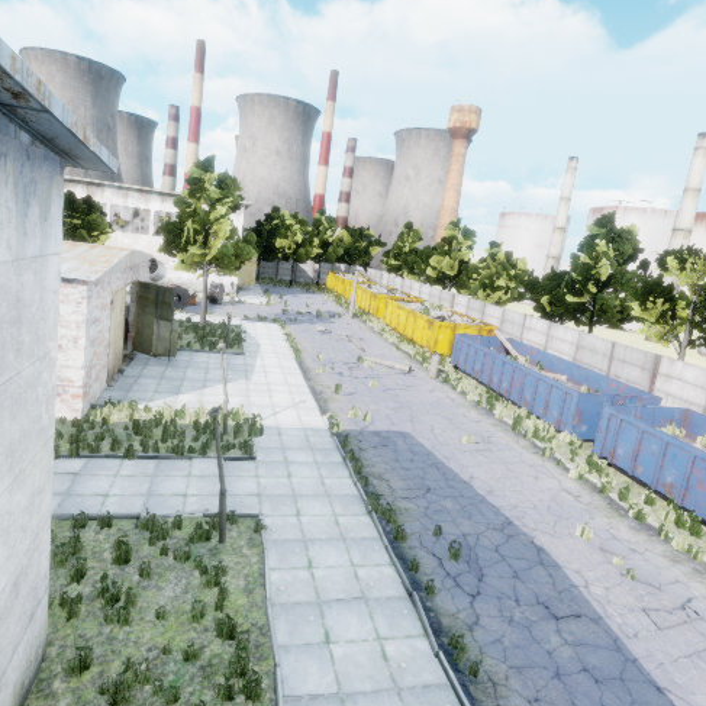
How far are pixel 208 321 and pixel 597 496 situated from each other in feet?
89.0

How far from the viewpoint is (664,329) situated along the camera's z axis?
30.4m

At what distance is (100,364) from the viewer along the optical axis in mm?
18253

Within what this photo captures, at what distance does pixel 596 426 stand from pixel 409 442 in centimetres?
902

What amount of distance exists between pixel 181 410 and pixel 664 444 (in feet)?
56.8

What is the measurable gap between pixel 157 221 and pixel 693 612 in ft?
248

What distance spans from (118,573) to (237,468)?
5.07 meters

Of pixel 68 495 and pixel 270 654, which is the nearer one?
pixel 270 654

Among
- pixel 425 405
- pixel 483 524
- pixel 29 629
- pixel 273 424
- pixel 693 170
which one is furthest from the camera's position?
pixel 693 170

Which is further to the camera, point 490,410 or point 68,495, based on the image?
point 490,410

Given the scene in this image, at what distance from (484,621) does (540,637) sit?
1092mm

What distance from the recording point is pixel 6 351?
513cm

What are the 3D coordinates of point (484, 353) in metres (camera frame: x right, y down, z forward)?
(7.80, -0.11, 28.02)

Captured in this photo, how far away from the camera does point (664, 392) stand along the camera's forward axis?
24.7 m

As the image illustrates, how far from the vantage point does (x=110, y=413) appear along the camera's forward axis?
16.9 m

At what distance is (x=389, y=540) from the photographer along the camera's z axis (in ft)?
41.0

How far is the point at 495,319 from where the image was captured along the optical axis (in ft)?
130

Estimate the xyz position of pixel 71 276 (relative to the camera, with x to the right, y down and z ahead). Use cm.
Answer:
(-949, -262, 1512)

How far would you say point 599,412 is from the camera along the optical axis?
69.6 feet

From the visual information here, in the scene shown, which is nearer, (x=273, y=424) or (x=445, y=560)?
(x=445, y=560)

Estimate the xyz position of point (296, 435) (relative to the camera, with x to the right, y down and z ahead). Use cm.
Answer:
(-216, 305, 1774)

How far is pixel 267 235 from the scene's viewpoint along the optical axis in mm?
63525

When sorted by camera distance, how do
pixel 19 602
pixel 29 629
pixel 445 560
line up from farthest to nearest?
pixel 445 560 > pixel 29 629 > pixel 19 602
